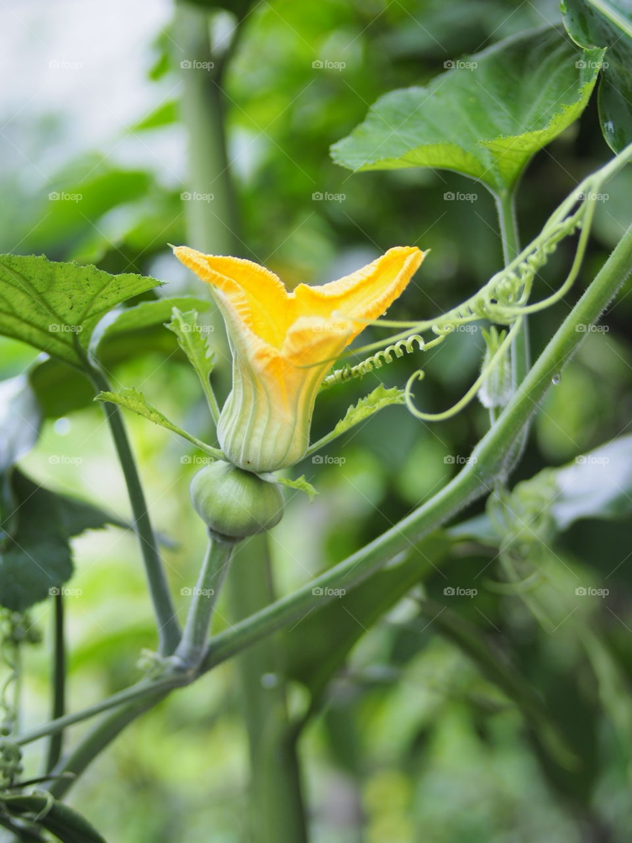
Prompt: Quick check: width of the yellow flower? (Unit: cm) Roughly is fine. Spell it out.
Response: eight centimetres

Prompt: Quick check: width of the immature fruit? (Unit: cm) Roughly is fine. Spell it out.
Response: three centimetres

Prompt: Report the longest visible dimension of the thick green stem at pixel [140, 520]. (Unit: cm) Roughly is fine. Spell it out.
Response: eleven centimetres

